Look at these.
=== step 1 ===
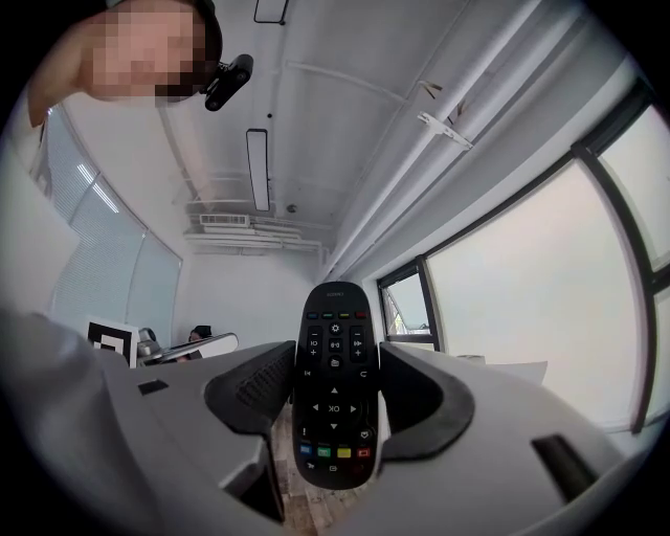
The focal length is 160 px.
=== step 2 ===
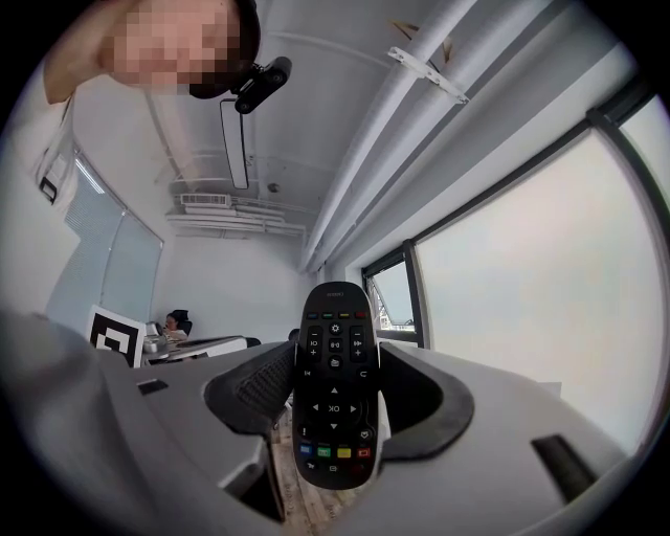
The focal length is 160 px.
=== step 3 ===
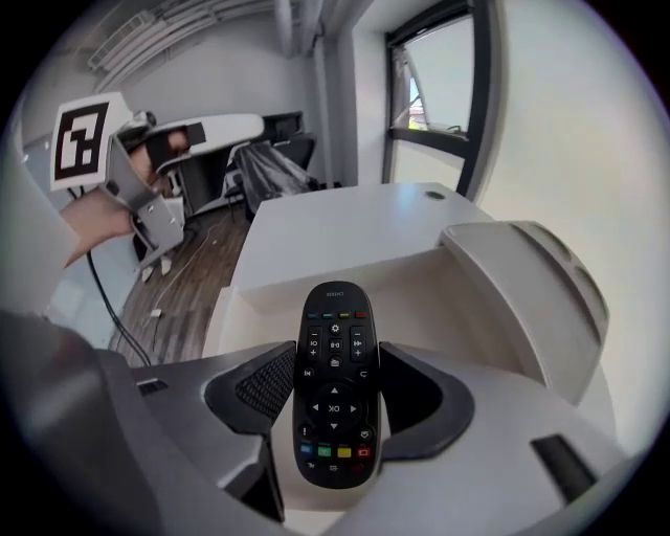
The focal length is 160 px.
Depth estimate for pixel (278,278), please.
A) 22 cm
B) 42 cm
A
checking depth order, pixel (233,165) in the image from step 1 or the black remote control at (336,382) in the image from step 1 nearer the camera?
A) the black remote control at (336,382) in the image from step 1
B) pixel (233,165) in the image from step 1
A
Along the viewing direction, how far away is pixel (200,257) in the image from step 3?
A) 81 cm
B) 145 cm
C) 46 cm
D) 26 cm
B
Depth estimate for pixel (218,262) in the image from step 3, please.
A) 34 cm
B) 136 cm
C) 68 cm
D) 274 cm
B
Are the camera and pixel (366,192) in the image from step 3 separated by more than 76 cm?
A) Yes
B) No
B
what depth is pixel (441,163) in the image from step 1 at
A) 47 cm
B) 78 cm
B
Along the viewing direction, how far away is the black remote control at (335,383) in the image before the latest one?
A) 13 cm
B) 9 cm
B
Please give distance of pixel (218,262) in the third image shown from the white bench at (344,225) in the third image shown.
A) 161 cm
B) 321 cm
A
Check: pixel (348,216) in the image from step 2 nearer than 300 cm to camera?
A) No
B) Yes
B
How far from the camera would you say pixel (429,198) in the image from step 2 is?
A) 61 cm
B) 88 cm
B
